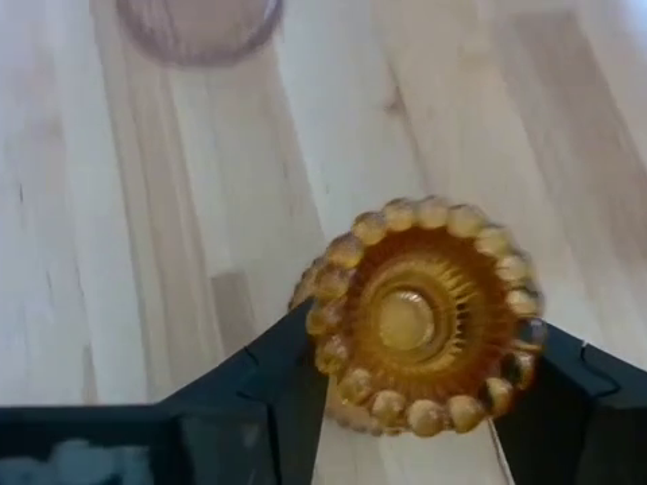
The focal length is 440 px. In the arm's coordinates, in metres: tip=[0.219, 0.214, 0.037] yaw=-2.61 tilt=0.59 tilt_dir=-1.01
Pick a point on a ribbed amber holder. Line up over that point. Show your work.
Ribbed amber holder: at (427, 328)
Spot straight below the gripper: (409, 313)
Gap right in the picture ≈ 0.002 m
Gap up in the picture ≈ -0.005 m
Picture right, in the arm's axes = (cos(yaw), sin(yaw)) = (cos(-2.61), sin(-2.61)) = (-0.862, -0.507)
Picture up, in the arm's axes = (-sin(yaw), cos(yaw)) = (0.507, -0.862)
Move = gap right × picture right + gap up × picture up = 0.002 × (-0.862, -0.507) + (-0.005) × (0.507, -0.862) = (-0.004, 0.003) m
Goal = tip + move = (0.219, 0.214) + (-0.004, 0.003) = (0.215, 0.217) m
Length of the move = √((-0.004)² + 0.003²) = 0.005 m
Already lined up (within 0.02 m)? 0.005 < 0.02, so yes
